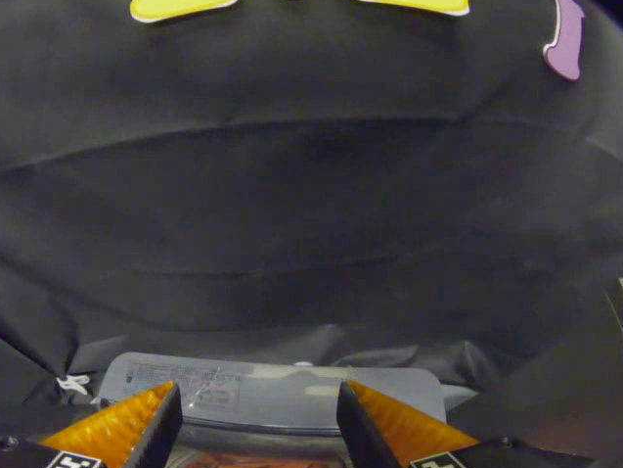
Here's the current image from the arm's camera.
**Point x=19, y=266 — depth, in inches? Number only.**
19.4

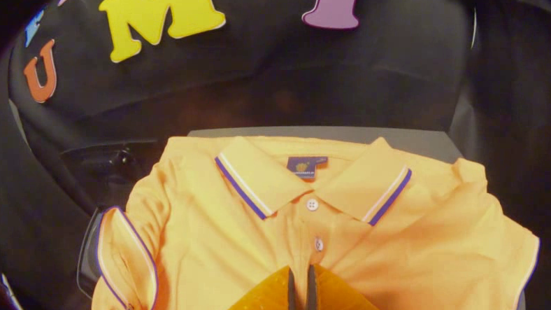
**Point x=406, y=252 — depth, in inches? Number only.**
4.6

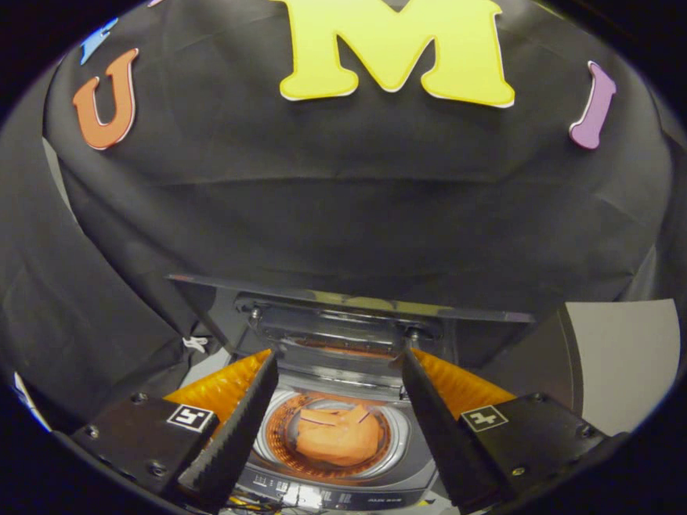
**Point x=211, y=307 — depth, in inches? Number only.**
9.5

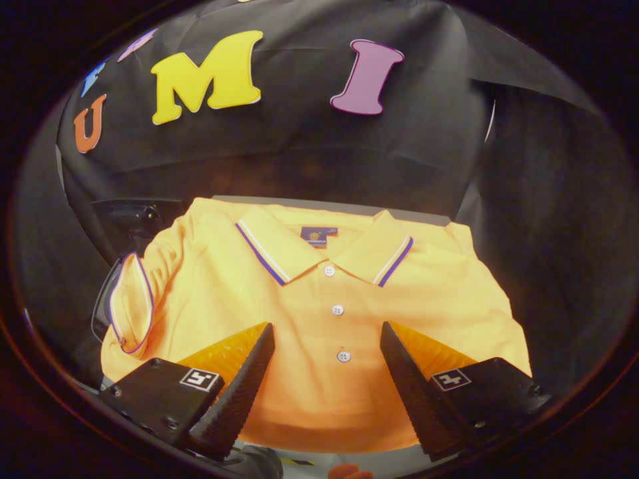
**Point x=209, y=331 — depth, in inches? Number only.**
5.1

